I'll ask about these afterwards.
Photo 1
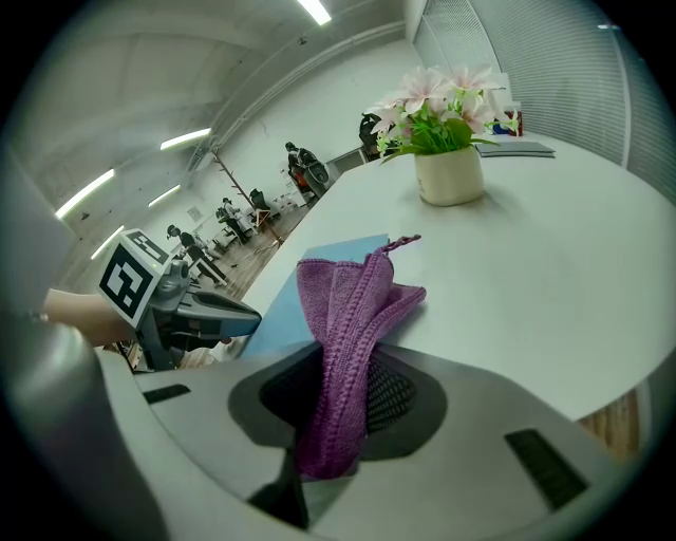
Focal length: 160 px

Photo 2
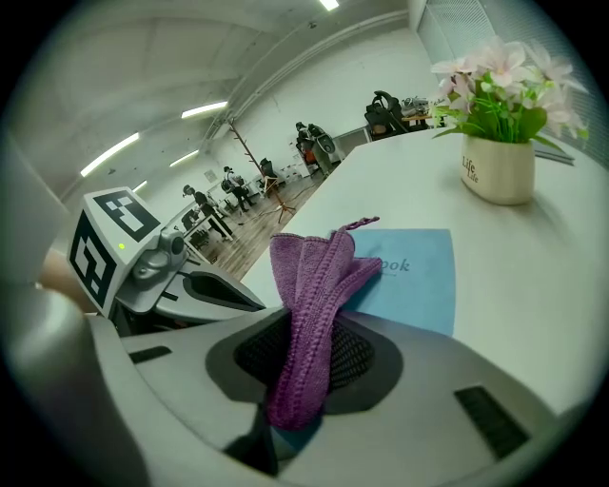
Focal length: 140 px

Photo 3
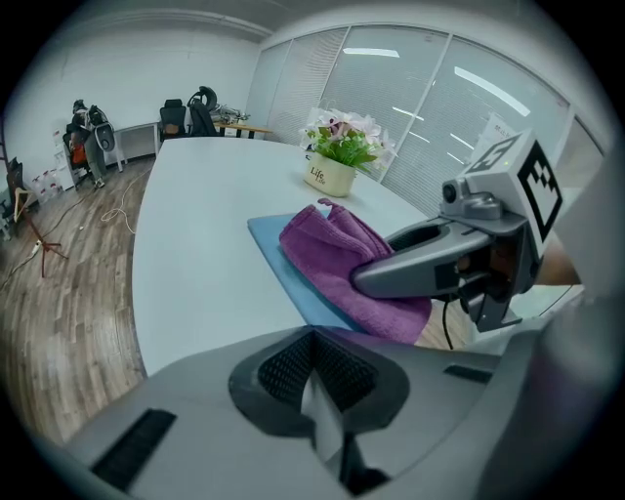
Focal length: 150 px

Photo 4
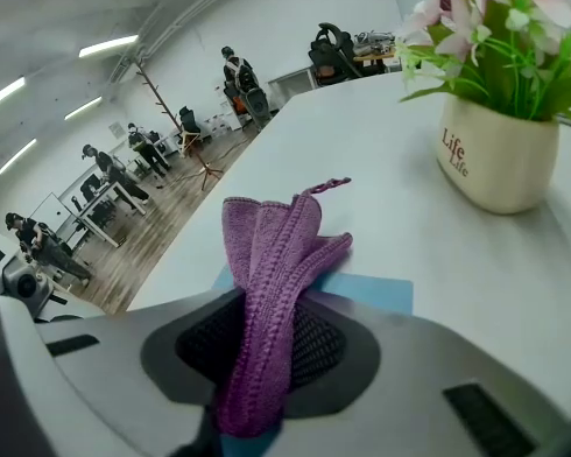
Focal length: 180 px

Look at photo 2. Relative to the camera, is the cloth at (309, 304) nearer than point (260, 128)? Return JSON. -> {"answer": true}
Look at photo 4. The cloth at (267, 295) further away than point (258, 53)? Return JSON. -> {"answer": false}
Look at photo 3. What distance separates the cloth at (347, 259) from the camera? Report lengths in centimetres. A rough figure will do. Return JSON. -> {"answer_cm": 12}
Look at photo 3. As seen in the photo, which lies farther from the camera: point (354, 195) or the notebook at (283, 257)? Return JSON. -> {"answer": "point (354, 195)"}
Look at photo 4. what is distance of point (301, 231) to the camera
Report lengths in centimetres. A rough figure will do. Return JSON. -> {"answer_cm": 11}
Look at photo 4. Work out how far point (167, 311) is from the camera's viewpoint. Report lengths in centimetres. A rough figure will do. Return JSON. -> {"answer_cm": 6}
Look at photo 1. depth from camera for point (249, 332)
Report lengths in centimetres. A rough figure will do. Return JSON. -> {"answer_cm": 19}
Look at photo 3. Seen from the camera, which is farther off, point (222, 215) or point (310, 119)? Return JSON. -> {"answer": "point (310, 119)"}
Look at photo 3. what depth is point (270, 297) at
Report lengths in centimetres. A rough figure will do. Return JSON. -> {"answer_cm": 12}
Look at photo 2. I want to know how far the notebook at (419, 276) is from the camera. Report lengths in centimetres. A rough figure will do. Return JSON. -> {"answer_cm": 10}
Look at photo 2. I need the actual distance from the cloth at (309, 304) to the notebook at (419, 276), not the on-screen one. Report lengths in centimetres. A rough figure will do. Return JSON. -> {"answer_cm": 9}
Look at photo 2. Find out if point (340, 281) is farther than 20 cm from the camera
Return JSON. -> {"answer": false}
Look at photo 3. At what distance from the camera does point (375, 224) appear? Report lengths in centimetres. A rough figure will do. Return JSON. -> {"answer_cm": 31}
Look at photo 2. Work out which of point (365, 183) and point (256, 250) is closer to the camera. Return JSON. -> {"answer": "point (365, 183)"}
